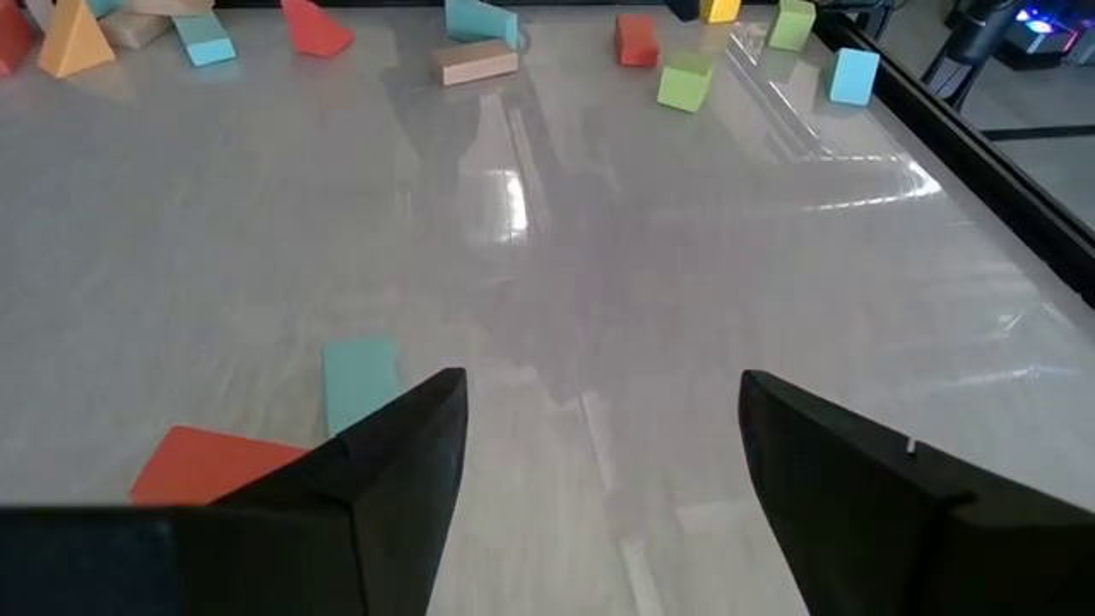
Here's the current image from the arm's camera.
Would the horizontal pixel coordinate of the centre be smaller than that of the teal block at (363, 385)? no
Seen from the camera, in which direction would pushing the yellow-green block at (686, 71) sideways first bring it nearer to the red block at (320, 36): left or right? left
Which would a lidar pulse from the camera bounce back from sooner: the teal block at (363, 385) or the red block at (320, 36)? the teal block
Should the photographer's focus distance for the teal block at (363, 385) be set farther or nearer compared with that for the red block at (320, 36)? nearer
To bring the red block at (320, 36) to the middle of the view, should the viewport pan right or left? left
In image terms, which way, right or left, should the gripper shift to go from the teal block at (363, 385) over to the yellow-green block at (686, 71)? right
